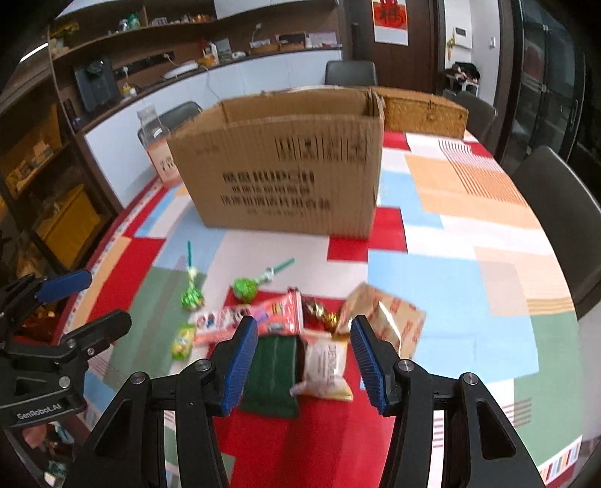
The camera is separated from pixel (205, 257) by 28.5 centimetres.
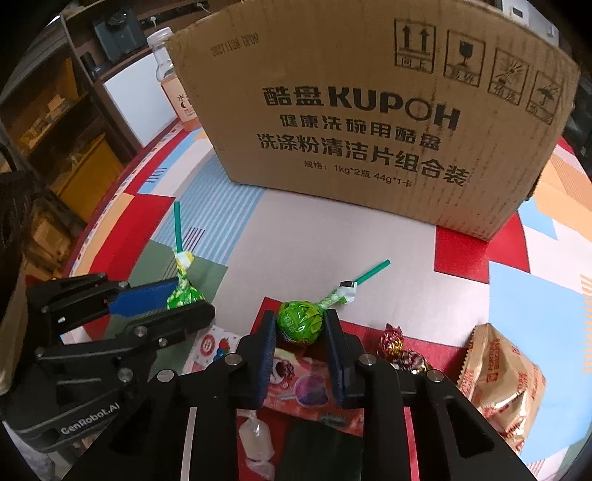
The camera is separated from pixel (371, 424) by 4.9 centimetres.
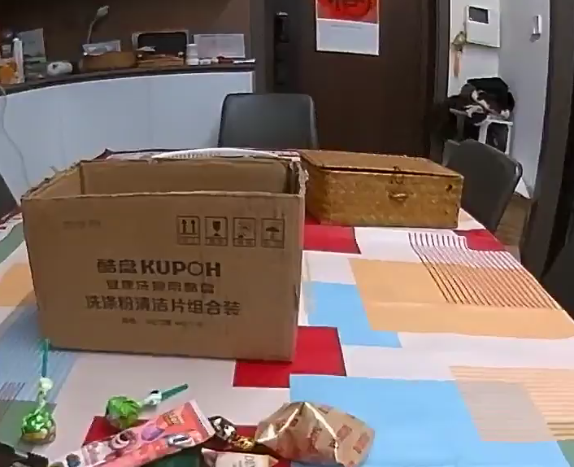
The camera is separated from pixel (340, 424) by 30.1 centimetres.
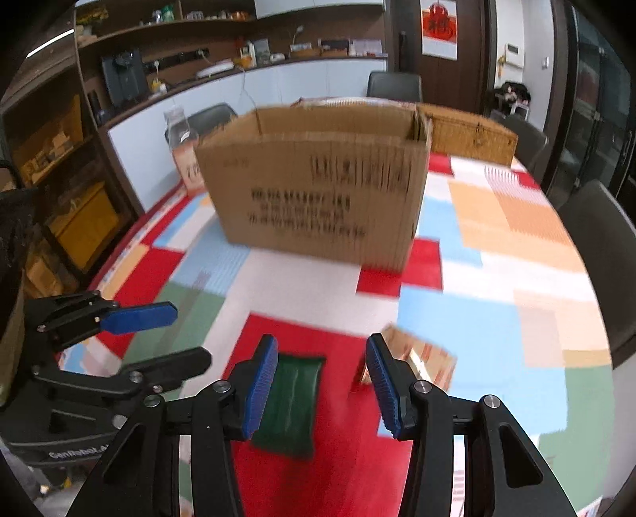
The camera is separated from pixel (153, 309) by 13.8 centimetres.
